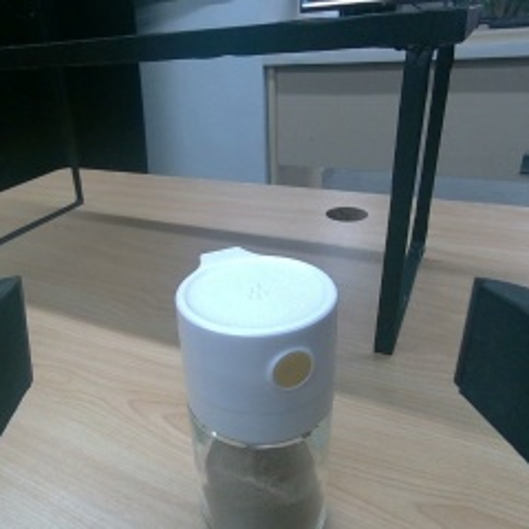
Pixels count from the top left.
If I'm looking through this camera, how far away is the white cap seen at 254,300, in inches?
8.1 in
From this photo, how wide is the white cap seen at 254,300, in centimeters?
6.5 cm
